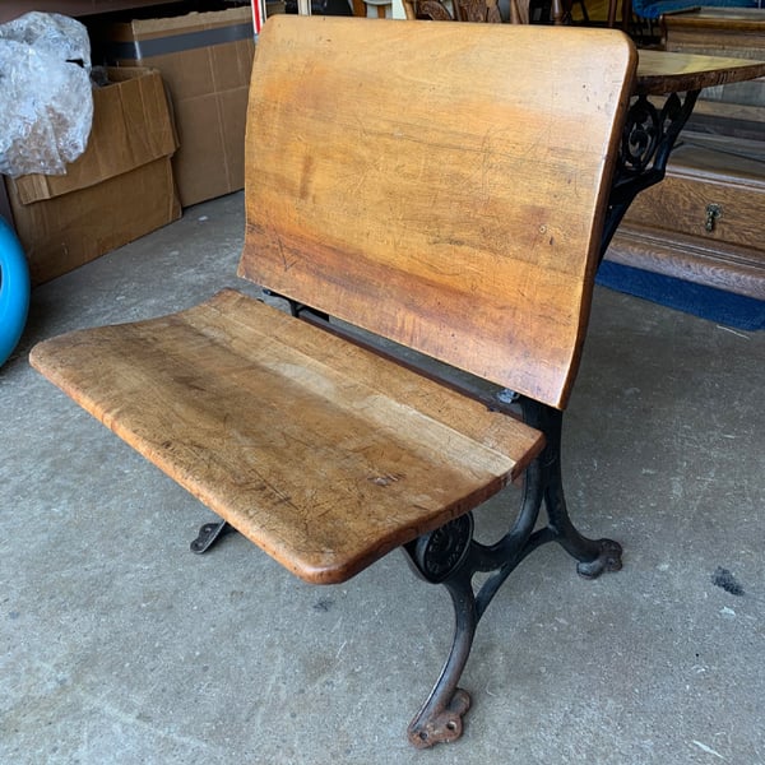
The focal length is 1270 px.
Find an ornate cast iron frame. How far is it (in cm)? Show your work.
Pixel: (543, 473)
Edge pixels: (411, 738), (671, 96)
Apparent size = √((671 - 411)² + (738 - 96)²) = 693 px
Actual size ≈ 69.3 cm
Depth = focal length · actual size / apparent size = 1270 · 69.3 / 693 = 127.0 cm
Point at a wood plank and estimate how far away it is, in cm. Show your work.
Pixel: (291, 429)
Edge pixels: (35, 348), (497, 490)
Apparent size = √((497 - 35)² + (490 - 348)²) = 483 px
Actual size ≈ 46.0 cm
Depth = focal length · actual size / apparent size = 1270 · 46.0 / 483 = 121.0 cm
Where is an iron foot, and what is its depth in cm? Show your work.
Pixel: (440, 722)
Edge pixels: (412, 743), (469, 700)
Apparent size = √((469 - 412)² + (743 - 700)²) = 71 px
Actual size ≈ 7.2 cm
Depth = focal length · actual size / apparent size = 1270 · 7.2 / 71 = 128.8 cm
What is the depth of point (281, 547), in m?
1.039
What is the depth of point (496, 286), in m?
1.213
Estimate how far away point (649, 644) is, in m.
1.369
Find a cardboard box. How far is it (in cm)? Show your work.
Pixel: (196, 91)
Edge pixels: (179, 17), (225, 193)
Apparent size = √((225 - 179)² + (193 - 17)²) = 182 px
Actual size ≈ 40.1 cm
Depth = focal length · actual size / apparent size = 1270 · 40.1 / 182 = 279.8 cm
